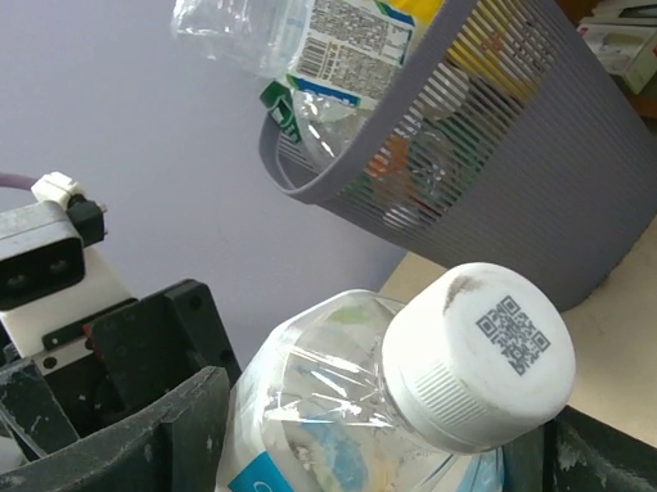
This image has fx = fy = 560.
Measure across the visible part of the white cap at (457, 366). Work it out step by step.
Physical size ≈ 3.4 cm
Opposite edges: (393, 399), (559, 315)
Apparent size = √((559 − 393)² + (399 − 315)²) = 186 px
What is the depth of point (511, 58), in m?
0.380
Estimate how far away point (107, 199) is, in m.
0.693
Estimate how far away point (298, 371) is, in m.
0.118
